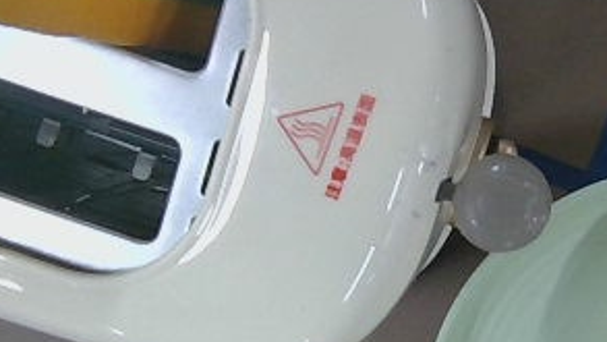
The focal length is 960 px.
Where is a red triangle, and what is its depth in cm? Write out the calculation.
Location: (311, 127)
Edge pixels: (309, 108), (323, 166)
Apparent span = √((323 − 309)² + (166 − 108)²) = 60 px
Real span ≈ 1.4 cm
Depth = focal length × real span / apparent span = 960 × 1.4 / 60 = 22.4 cm
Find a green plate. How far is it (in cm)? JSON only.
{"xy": [533, 334], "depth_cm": 37.7}
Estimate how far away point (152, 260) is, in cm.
23.0
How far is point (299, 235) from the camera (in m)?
0.224
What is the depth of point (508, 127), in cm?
37.0
